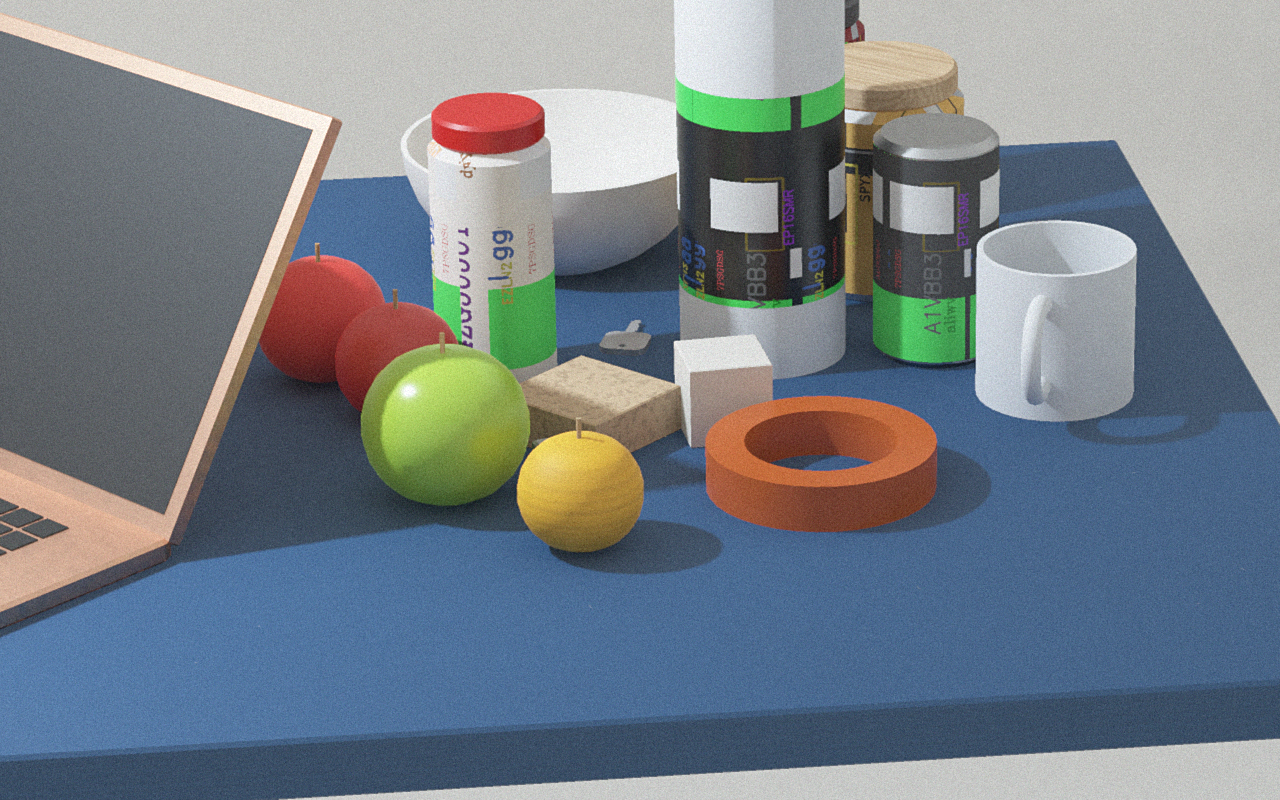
what is distance of the spot at pixel (296, 441) to the camera
Answer in meters. Round it. It's roughly 2.3 meters from the lens.
what is distance of the key seen at (626, 341) to the camera
Answer in meters. Round it. It's roughly 2.4 meters from the lens.
what is distance of the can seen at (931, 235) to the camera
Answer in meters. Round it. It's roughly 2.3 meters from the lens.
what is distance of the box seen at (602, 403) to the camera
Answer in meters. Round it. It's roughly 2.3 meters from the lens.
what is distance of the spot at pixel (747, 412) to the camera
Answer in meters. Round it. It's roughly 2.3 meters from the lens.
what is distance of the spot at pixel (288, 719) to the camera
Answer in meters. Round it. It's roughly 2.0 meters from the lens.
